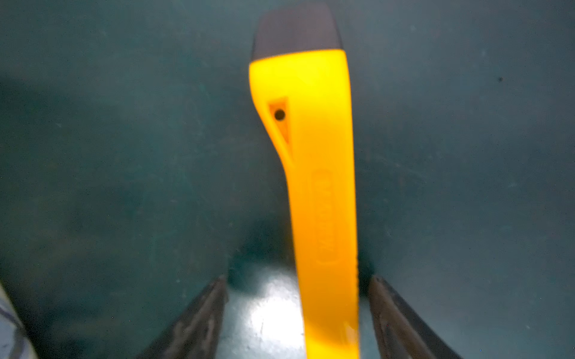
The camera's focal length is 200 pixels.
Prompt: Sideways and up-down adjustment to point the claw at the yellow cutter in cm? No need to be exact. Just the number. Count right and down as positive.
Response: [0, -9]

